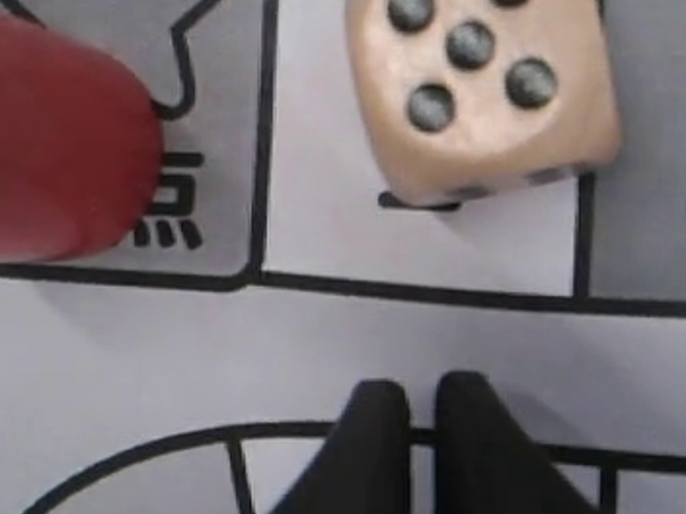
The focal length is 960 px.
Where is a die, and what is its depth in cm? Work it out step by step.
Position in the image: (472, 20)
Edge pixels: (353, 81), (601, 29)
Size in pixels = √((601 − 353)² + (81 − 29)²) = 253 px
True size ≈ 2.8 cm
Depth = focal length × true size ÷ size in pixels = 960 × 2.8 ÷ 253 = 10.6 cm
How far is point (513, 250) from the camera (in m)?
0.14
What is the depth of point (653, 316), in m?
0.13
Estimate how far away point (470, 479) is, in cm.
8.9
